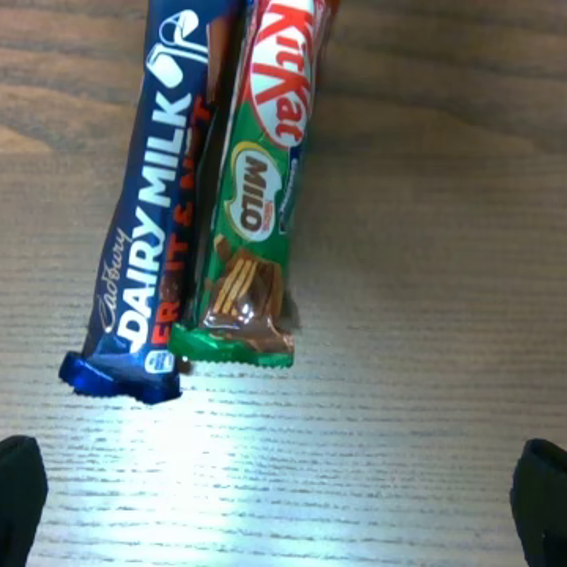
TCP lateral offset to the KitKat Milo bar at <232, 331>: Left: 1.1 cm
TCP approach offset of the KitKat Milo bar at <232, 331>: 6.1 cm
